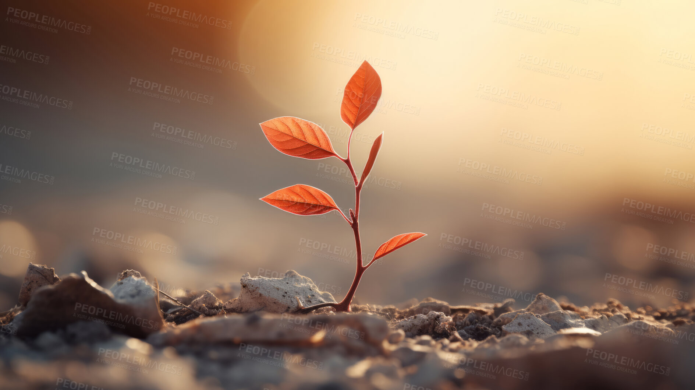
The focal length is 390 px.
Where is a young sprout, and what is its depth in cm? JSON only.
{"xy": [322, 148], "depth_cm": 15.5}
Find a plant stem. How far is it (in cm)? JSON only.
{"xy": [357, 244], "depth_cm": 16.2}
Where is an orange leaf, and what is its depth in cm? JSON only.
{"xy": [298, 137], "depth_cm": 15.3}
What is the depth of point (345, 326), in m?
0.121
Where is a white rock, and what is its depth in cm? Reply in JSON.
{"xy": [276, 293], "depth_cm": 16.6}
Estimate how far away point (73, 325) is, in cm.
11.6
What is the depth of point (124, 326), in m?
0.120
